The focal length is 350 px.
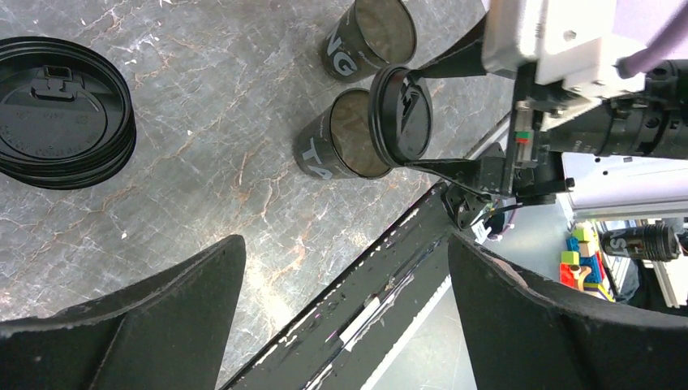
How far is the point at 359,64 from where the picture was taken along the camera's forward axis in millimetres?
383

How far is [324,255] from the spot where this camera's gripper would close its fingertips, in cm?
25.8

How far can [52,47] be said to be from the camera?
232 mm

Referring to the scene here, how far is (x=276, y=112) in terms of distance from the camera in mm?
385

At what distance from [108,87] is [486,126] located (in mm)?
579

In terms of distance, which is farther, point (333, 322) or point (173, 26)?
point (333, 322)

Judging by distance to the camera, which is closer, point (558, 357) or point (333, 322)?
point (558, 357)

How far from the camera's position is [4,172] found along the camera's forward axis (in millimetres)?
224

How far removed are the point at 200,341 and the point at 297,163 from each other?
0.301 m

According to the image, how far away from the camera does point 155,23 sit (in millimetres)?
321

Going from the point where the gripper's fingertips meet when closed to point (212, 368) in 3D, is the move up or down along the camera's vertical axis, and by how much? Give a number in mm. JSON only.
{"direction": "down", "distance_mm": 37}

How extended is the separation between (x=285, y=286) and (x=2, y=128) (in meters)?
0.252

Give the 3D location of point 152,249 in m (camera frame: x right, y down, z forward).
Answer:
(-0.169, 0.046, 0.298)

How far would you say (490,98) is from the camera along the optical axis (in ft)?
2.165

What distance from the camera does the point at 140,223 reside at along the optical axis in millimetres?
295

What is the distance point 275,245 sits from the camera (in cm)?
36.7

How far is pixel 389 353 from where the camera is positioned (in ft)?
1.435

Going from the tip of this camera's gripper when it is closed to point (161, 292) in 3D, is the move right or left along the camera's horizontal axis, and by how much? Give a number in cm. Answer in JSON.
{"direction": "left", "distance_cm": 4.4}

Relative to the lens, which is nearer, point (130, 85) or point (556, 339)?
point (556, 339)

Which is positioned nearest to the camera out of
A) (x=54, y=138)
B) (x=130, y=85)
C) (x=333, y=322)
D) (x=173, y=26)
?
(x=54, y=138)

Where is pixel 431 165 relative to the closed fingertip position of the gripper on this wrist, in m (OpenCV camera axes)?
(0.066, -0.043, 0.125)

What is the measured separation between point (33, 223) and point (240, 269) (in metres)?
0.219

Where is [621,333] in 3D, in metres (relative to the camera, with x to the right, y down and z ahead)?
(0.042, 0.021, 0.053)

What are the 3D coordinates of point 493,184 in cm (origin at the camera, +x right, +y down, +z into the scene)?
(8.2, -0.6, 19.9)

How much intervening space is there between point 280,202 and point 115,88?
0.178m

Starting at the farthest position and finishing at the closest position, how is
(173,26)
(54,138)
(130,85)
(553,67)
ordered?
1. (173,26)
2. (130,85)
3. (54,138)
4. (553,67)

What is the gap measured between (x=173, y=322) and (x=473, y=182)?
18.8 centimetres
